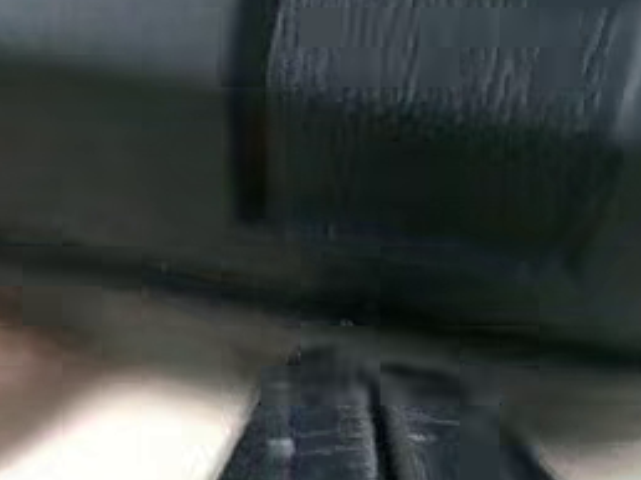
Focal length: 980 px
Which has more distance from the camera: the spot at [366, 227] or the spot at [122, 448]?
(A) the spot at [366, 227] (B) the spot at [122, 448]
Answer: B
How far off is the spot at [85, 421] from the spot at [421, 155]?
(A) 2.6 inches (B) 5.9 inches (C) 3.9 inches
Answer: A
Looking at this photo, what's the depth of the spot at [421, 155]?
(A) 2.2 inches (B) 3.7 inches (C) 6.4 inches (D) 1.2 inches
Answer: B
Relative to the camera, is the spot at [73, 13] nearer than the spot at [85, 421]?
(A) Yes (B) No
Answer: A
does the spot at [157, 93] sit further than 8 inches away from the lens
(A) Yes (B) No
Answer: B
